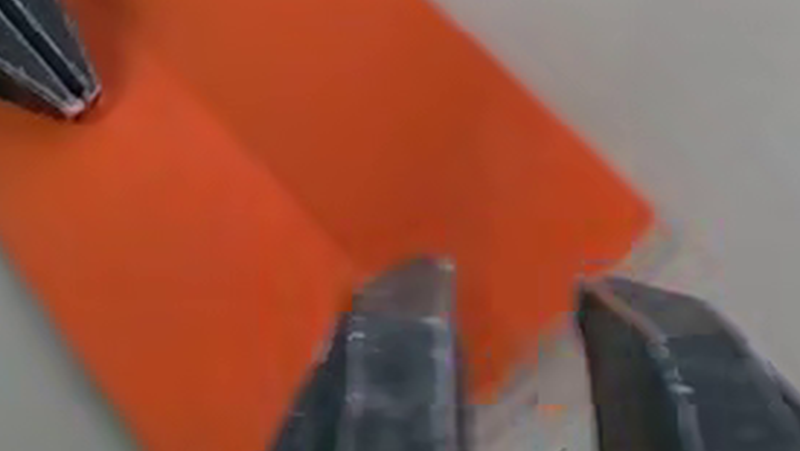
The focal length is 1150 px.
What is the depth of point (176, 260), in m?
0.159
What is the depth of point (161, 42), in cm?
18.1
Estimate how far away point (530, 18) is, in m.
0.181
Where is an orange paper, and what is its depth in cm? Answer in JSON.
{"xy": [301, 129], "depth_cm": 16.6}
